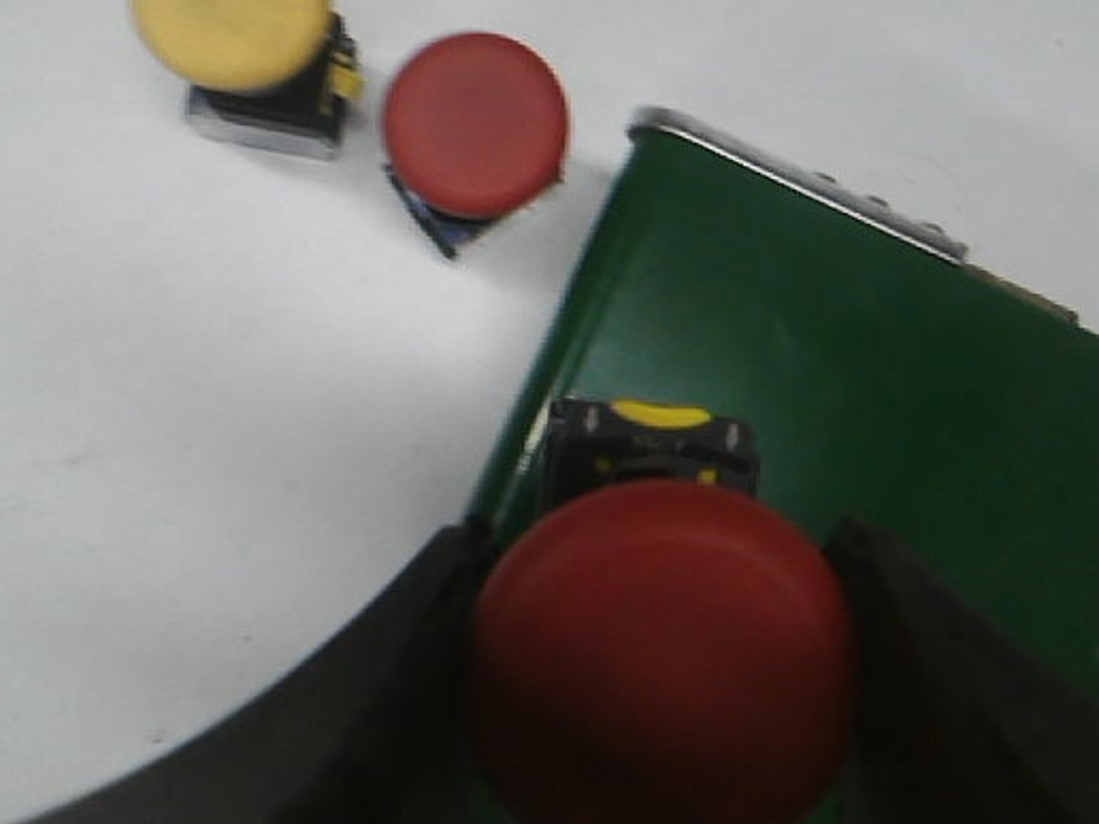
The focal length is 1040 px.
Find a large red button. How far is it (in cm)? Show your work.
Location: (476, 109)
Opposite edges: (476, 33), (476, 218)
Span in the image = 218 - 33 = 185 px
Actual span ≈ 3.8 cm
Distance = focal length × actual span / span in the image = 1040 × 3.8 / 185 = 21.4 cm
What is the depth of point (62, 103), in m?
0.269
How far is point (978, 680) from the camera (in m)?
0.085
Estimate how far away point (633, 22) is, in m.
0.299
